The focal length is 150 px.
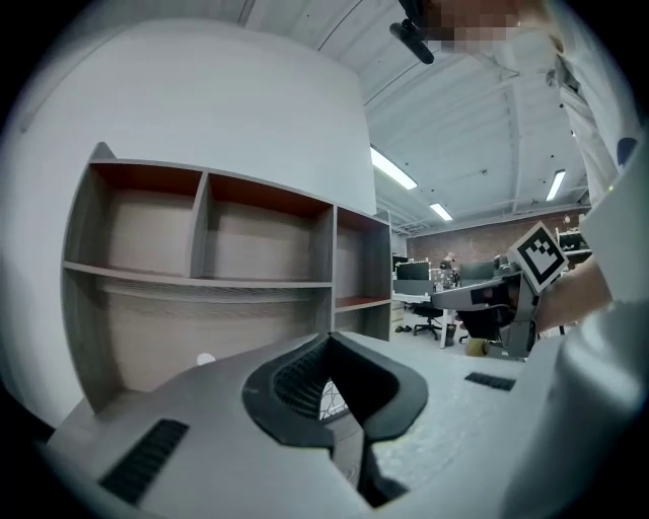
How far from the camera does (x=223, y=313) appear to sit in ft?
1.11

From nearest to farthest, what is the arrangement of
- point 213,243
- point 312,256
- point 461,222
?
point 213,243
point 312,256
point 461,222

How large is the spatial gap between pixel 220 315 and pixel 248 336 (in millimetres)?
94

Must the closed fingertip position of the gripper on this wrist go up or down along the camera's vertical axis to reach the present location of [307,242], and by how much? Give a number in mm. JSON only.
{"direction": "up", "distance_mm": 101}

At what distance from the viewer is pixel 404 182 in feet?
6.49

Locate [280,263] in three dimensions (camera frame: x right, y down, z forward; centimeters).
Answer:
(-13.3, 1.6, 43.2)

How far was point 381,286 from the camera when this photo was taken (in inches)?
21.40

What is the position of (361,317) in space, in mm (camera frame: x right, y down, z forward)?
(144, 249, 601)

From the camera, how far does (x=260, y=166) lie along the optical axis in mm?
425

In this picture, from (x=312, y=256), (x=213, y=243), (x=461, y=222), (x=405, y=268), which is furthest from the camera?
(x=461, y=222)

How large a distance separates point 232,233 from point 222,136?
333mm

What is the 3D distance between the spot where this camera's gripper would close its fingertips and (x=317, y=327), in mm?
342

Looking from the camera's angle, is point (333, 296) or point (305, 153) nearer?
point (333, 296)

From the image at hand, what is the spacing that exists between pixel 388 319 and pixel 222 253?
1.846ft

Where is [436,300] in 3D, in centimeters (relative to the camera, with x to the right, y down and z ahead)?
(15.6, 6.1, 18.6)

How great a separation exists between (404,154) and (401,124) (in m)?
0.56

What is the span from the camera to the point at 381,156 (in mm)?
1549

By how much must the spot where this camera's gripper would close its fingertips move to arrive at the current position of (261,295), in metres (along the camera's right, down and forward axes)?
(-0.187, 0.051, 0.285)

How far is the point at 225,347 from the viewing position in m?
0.33

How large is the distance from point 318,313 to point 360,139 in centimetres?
92.4

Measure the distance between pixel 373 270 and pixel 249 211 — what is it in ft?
1.55

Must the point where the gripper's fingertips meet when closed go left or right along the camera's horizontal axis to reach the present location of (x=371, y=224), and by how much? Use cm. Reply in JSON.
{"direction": "right", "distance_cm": 15.6}

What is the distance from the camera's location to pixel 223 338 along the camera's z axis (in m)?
0.33

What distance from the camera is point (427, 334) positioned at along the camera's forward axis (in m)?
2.35

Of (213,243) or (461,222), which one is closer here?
(213,243)

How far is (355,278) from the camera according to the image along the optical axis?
594mm

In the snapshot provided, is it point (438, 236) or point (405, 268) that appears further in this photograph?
point (438, 236)
